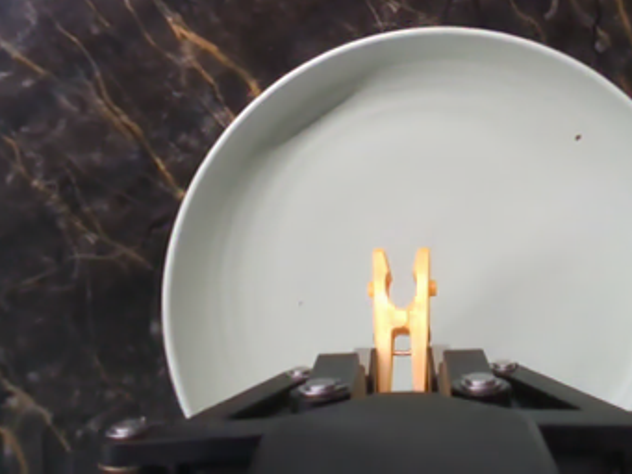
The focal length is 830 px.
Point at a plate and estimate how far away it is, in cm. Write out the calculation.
Position in the image: (443, 141)
Edges: (438, 28), (442, 343)
Apparent size = √((442 − 438)² + (343 − 28)²) = 315 px
Physical size ≈ 12.1 cm
Distance from the camera = focal length × physical size / apparent size = 830 × 12.1 / 315 = 31.9 cm
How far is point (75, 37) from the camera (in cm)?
31.9
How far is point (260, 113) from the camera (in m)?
0.293
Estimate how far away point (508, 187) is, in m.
0.321
